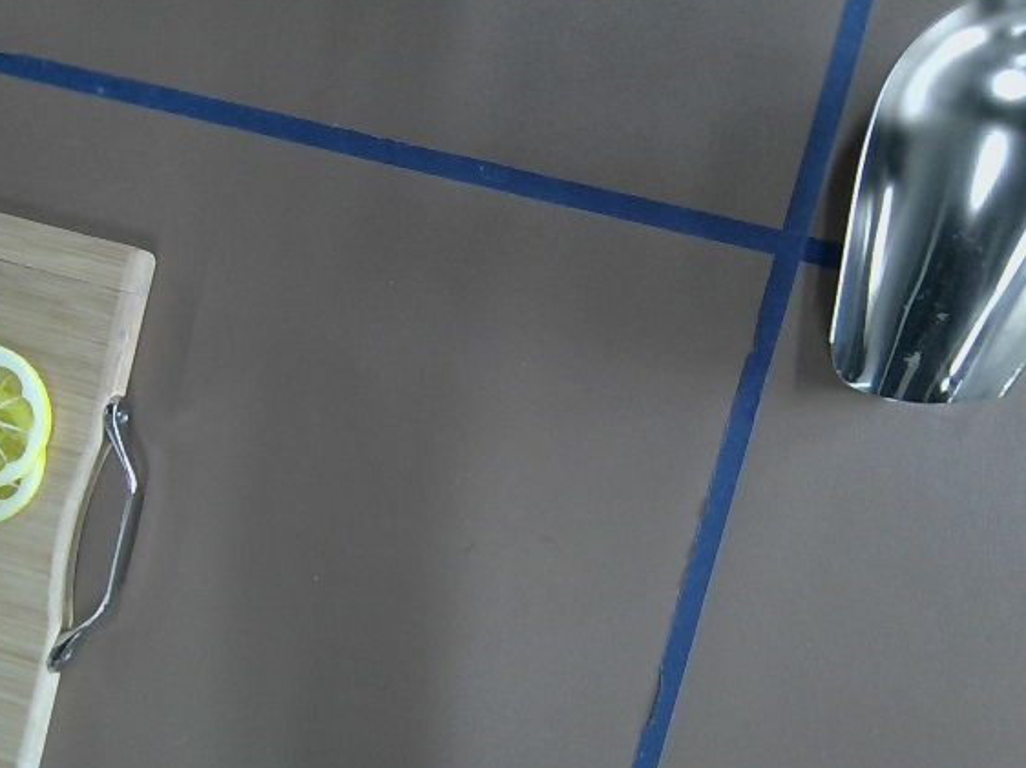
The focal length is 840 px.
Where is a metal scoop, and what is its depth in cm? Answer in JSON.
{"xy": [930, 303], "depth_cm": 32.3}
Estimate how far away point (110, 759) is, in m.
0.370
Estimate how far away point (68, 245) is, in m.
0.343
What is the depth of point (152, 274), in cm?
35.5
